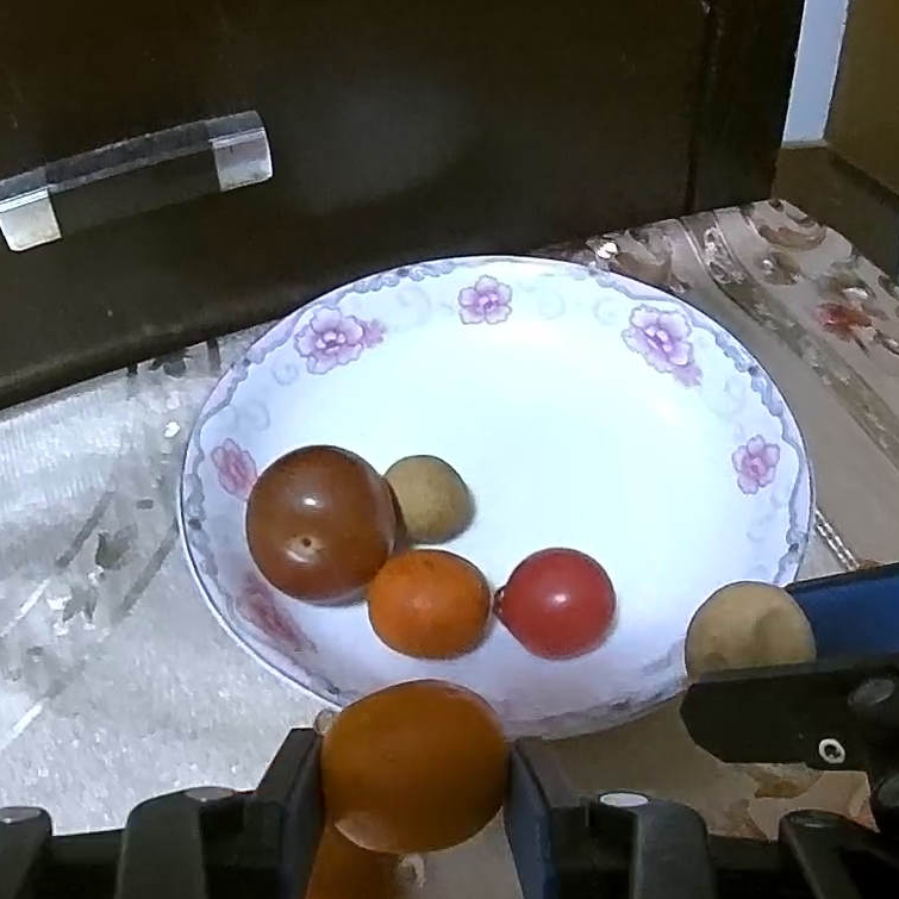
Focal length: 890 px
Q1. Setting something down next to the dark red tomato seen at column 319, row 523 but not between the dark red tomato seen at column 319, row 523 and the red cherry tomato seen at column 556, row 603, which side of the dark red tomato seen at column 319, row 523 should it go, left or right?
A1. left

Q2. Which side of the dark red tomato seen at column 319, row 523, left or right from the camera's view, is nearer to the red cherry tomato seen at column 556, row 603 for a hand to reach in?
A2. right

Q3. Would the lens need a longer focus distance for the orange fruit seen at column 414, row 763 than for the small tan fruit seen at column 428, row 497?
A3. no

